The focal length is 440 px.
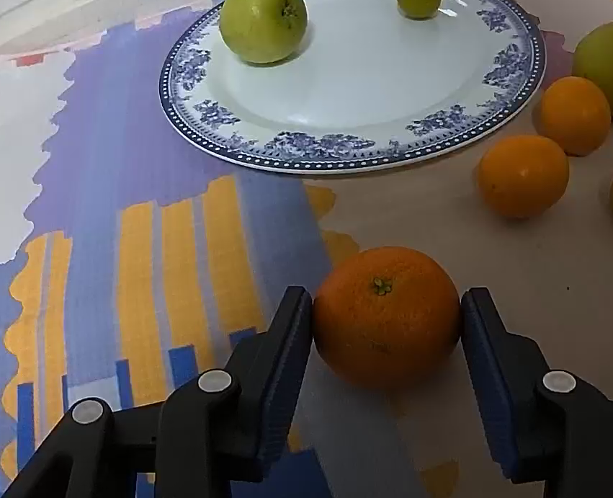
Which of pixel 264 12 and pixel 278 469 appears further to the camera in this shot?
pixel 264 12

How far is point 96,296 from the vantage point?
168mm

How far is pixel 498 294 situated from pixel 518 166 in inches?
1.77

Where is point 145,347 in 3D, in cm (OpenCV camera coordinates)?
(-5.9, 3.7, 15.2)

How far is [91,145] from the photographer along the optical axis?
0.229 metres

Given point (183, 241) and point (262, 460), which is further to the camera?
point (183, 241)

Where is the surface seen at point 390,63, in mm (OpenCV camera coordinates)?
(44, -99, 220)

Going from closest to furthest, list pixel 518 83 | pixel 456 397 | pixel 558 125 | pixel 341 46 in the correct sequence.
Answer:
pixel 456 397, pixel 558 125, pixel 518 83, pixel 341 46

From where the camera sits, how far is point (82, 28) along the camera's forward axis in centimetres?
28.5

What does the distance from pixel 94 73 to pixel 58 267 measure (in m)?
0.167

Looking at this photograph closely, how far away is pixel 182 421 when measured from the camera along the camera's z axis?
0.232ft

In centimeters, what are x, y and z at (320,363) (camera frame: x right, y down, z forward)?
(0.4, 3.7, 13.9)

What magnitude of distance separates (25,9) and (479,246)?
36.8 centimetres

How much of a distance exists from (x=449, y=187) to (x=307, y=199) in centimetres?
5.7

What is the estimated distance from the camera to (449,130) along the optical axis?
0.170m

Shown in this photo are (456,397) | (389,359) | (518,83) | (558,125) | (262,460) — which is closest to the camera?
(262,460)

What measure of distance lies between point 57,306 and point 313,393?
0.116 metres

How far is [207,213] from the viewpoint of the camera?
0.183 meters

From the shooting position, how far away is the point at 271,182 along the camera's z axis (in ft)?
0.610

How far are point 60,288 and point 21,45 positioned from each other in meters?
0.238

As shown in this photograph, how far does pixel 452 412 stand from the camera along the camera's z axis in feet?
0.399

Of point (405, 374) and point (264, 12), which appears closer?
point (405, 374)

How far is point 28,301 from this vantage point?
173 mm
